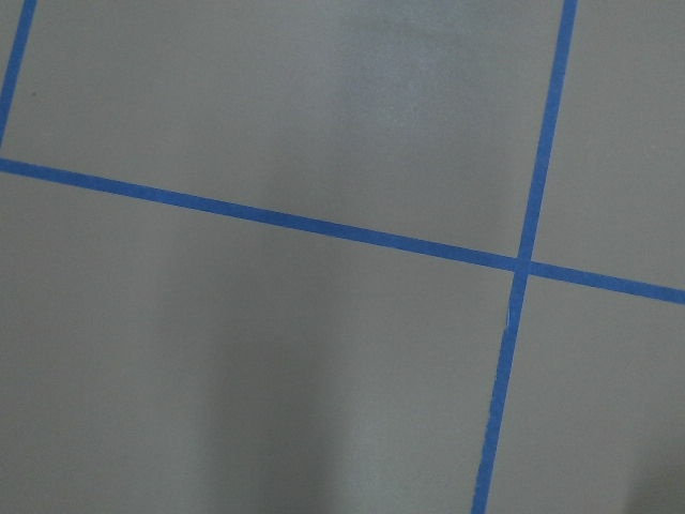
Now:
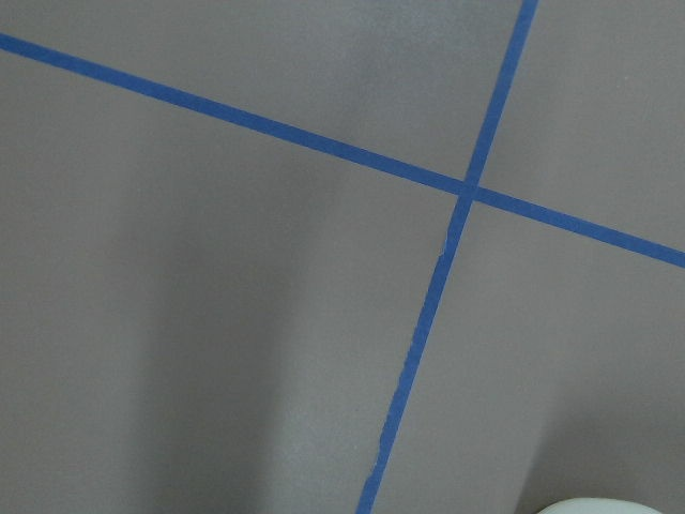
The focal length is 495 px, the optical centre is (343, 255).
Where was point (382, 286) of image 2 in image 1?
[454, 364]
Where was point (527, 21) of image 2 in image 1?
[554, 108]
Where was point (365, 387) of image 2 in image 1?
[450, 463]
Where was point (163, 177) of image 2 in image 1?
[243, 286]
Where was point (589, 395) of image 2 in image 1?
[668, 449]
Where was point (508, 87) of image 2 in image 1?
[546, 168]
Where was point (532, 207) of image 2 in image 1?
[585, 274]
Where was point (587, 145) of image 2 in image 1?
[627, 211]
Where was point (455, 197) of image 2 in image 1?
[511, 273]
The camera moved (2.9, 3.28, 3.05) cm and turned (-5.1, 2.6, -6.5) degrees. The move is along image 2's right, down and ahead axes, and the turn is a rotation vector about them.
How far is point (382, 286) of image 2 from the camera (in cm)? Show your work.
Same point in image 1: (454, 364)
Lens distortion: small
Corrected for the turn = (454, 364) rotated by (5.1, -2.6, 6.5) degrees = (419, 328)
Shift in y = 328 − 286 = 42 px
Pixels from centre = 328 − 255 = 73 px
Depth = (focal length × move down − pixels from centre × move ahead) ÷ shift = (495 × 3.28 − 73 × 3.05) ÷ 42 = (1623.6 − 222.65) ÷ 42 = 1400.95 ÷ 42 = 33.4 cm
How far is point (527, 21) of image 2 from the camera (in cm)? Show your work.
Same point in image 1: (554, 108)
Lens distortion: small
Corrected for the turn = (554, 108) rotated by (5.1, -2.6, 6.5) degrees = (551, 86)
Shift in y = 86 − 21 = 65 px
Pixels from centre = 86 − 255 = -169 px
Depth = (focal length × move down − pixels from centre × move ahead) ÷ shift = (495 × 3.28 − (-169) × 3.05) ÷ 65 = (1623.6 − (-515.45)) ÷ 65 = 2139.05 ÷ 65 = 32.9 cm
